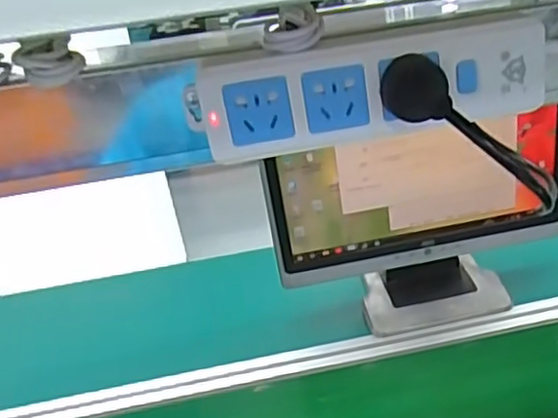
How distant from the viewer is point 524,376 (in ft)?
3.240

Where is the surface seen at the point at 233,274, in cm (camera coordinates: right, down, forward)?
(-7.5, 11.3, 115.8)

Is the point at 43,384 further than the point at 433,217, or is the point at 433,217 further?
the point at 43,384

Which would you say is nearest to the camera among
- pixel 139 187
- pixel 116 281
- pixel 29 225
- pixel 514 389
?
pixel 514 389

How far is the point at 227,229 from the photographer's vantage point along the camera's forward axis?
247.1 cm

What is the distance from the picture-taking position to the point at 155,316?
113.6 cm

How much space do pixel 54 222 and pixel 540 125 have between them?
168.7 centimetres

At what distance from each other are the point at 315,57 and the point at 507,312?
1.842 ft

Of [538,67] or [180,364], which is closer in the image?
[538,67]

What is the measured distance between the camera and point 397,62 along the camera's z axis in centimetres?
35.7

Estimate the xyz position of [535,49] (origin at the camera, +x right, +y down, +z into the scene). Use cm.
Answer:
(14.3, -9.0, 35.7)

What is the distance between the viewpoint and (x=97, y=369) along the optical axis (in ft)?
3.668

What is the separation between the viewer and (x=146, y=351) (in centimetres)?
113.9

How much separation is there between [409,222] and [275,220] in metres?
0.166

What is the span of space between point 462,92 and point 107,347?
2.922ft

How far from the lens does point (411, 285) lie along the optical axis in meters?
0.862

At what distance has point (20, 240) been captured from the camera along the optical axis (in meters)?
2.041

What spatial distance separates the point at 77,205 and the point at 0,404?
47.05 inches

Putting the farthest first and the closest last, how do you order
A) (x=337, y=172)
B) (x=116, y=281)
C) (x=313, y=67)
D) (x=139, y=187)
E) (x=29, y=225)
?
1. (x=139, y=187)
2. (x=29, y=225)
3. (x=116, y=281)
4. (x=337, y=172)
5. (x=313, y=67)

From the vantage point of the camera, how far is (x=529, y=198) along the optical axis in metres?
0.813

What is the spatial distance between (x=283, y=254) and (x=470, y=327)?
0.815 feet

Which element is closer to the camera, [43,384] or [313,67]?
[313,67]

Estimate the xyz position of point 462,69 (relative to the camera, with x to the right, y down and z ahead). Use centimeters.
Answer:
(10.2, -7.8, 36.1)
